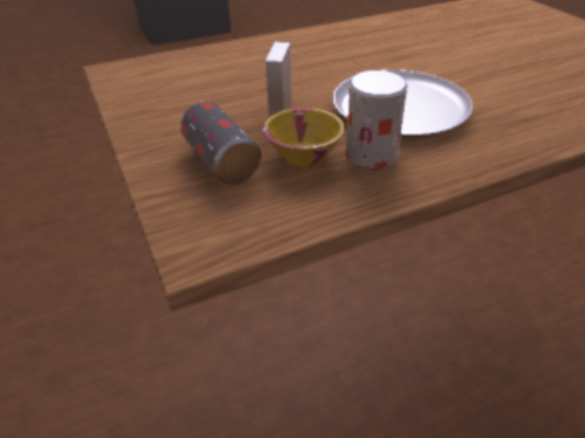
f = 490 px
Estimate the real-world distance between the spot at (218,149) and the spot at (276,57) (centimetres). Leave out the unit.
20

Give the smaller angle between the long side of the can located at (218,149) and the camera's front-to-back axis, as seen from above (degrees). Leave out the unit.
29

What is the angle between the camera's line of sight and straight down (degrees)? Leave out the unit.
50

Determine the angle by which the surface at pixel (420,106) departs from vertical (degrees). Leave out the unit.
90

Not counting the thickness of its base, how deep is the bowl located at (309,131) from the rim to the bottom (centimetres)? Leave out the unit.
4

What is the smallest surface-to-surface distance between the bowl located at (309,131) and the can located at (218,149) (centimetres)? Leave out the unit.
2

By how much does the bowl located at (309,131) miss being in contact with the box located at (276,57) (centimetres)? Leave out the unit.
5

